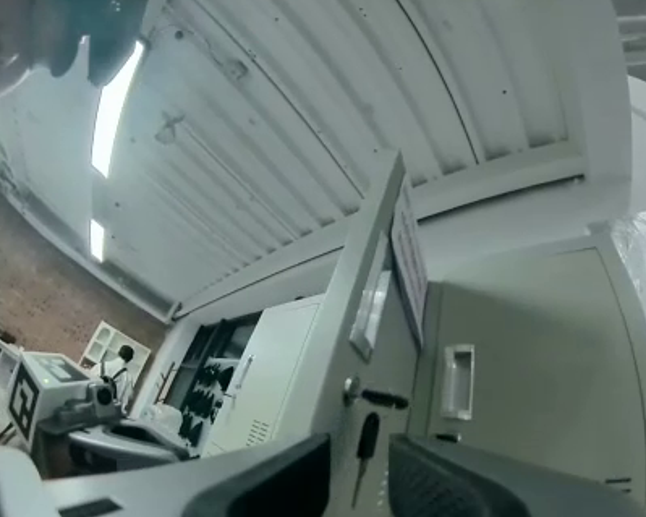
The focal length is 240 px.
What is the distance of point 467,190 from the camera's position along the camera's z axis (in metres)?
1.137

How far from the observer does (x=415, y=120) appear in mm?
1173

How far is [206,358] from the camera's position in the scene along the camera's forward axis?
2976mm

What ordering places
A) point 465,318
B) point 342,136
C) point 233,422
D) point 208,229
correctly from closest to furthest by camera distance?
point 465,318 < point 233,422 < point 342,136 < point 208,229

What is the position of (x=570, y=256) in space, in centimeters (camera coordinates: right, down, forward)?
(36.3, -2.3, 26.1)

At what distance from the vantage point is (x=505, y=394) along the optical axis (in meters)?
0.210

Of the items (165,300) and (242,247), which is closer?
(242,247)

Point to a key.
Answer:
[366,444]

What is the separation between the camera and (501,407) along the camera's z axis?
20.3cm

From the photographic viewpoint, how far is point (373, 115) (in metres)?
1.238

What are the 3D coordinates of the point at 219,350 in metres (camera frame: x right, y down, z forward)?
(-1.435, 1.189, 3.068)

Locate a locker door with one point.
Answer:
(373,316)

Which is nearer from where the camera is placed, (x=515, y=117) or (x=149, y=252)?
(x=515, y=117)

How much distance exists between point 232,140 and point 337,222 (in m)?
0.921

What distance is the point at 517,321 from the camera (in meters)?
0.262

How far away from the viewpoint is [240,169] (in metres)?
1.776

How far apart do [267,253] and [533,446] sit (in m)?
2.404

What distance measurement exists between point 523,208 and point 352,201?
1.047 metres

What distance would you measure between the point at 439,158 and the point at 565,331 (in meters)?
1.282
